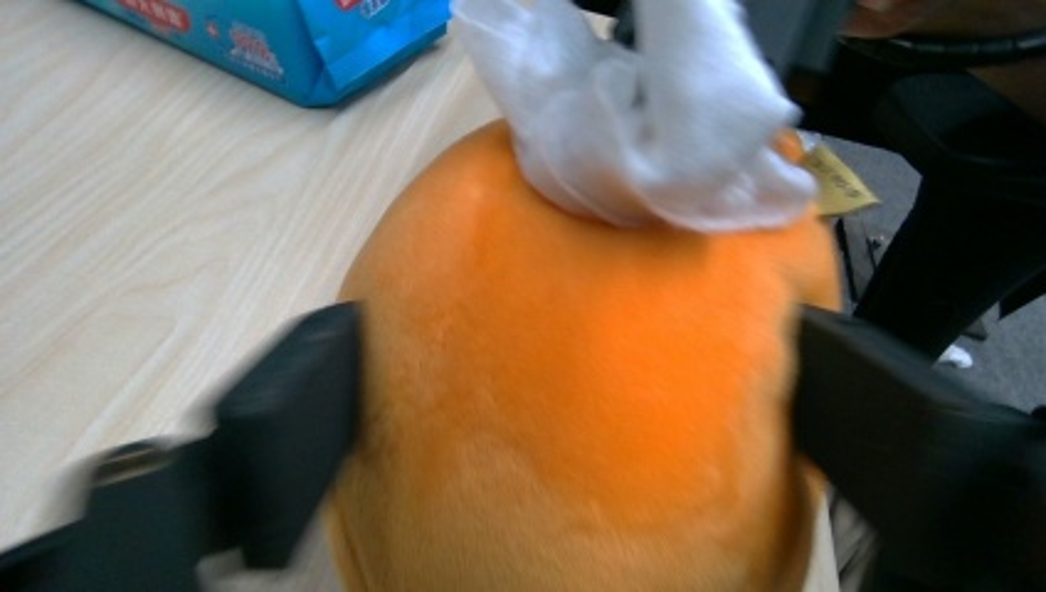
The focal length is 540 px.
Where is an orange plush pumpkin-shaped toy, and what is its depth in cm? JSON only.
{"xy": [576, 462], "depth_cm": 7.2}
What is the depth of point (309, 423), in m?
0.069
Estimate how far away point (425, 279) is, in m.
0.085
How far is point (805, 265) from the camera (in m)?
0.087
